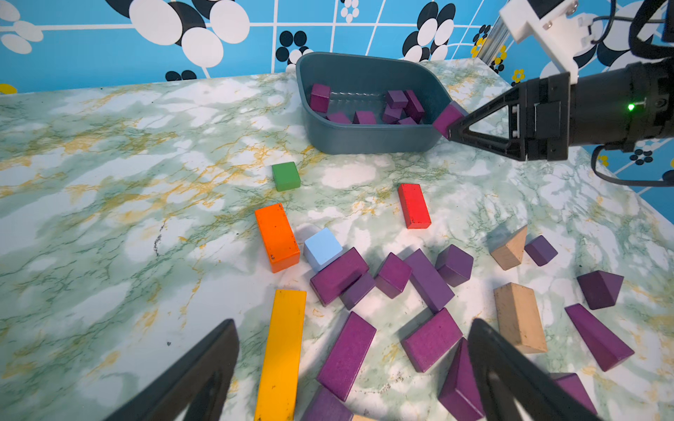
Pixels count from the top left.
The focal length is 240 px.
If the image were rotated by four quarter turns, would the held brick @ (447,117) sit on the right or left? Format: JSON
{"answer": "right"}
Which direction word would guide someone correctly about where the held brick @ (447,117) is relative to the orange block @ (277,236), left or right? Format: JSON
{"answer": "right"}
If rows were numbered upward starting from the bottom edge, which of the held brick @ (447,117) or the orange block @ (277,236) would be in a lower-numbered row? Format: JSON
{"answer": "the orange block"}
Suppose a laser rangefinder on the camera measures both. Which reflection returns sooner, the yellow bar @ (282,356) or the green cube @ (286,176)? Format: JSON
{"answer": "the yellow bar"}
